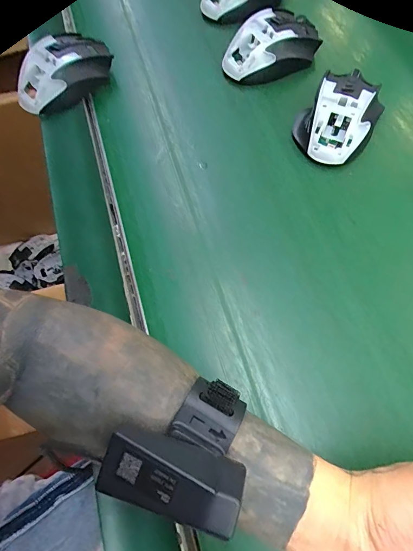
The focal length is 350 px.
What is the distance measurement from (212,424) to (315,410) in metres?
0.106

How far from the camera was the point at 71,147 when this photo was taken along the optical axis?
356 mm

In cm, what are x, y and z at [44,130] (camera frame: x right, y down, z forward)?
(-17.4, -15.5, 37.7)

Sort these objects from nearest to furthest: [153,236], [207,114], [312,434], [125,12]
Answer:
[312,434] → [153,236] → [207,114] → [125,12]

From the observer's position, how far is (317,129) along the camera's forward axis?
348mm

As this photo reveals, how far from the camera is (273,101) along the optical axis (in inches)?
15.66

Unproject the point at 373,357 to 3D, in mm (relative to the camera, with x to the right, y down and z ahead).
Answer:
(135, 66, 283)

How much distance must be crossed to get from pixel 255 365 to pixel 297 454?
0.085 metres

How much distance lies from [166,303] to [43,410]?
0.126m

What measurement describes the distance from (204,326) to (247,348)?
4.0 centimetres

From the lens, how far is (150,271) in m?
0.313

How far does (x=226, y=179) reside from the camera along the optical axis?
14.05 inches

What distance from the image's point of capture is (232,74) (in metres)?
0.400

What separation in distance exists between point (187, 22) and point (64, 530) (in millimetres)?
597

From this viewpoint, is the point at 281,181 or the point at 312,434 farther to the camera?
the point at 281,181

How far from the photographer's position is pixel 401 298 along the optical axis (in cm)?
30.0

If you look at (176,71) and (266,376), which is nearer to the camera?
(266,376)

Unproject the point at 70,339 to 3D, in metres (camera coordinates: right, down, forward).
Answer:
(-0.081, 0.038, 0.209)

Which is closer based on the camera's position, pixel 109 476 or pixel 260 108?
pixel 109 476

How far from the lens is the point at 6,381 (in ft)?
0.668

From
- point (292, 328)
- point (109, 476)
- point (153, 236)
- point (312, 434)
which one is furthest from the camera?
point (153, 236)

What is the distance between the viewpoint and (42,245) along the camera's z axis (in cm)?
86.0

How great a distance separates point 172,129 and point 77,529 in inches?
16.45
